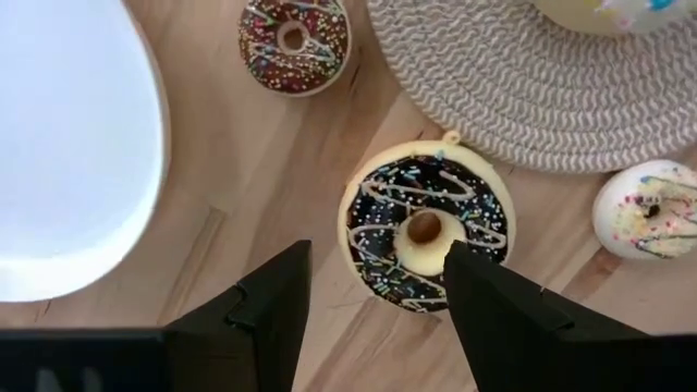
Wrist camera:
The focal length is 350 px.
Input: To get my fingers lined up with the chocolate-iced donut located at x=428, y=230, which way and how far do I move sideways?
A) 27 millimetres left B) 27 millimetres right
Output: B
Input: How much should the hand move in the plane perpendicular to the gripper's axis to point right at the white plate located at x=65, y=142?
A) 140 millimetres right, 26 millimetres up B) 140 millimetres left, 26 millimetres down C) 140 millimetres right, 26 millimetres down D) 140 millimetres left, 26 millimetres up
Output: D
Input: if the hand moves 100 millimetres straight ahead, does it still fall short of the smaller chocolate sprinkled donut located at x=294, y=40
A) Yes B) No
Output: B
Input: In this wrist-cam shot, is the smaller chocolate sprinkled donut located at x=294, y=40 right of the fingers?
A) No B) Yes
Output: A
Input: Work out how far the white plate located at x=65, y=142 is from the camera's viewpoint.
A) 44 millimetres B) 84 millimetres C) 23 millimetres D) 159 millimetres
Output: D
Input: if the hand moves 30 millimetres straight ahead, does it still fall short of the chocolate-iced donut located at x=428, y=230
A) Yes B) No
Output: A
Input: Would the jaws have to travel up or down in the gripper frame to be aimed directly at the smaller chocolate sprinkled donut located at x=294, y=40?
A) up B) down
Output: A
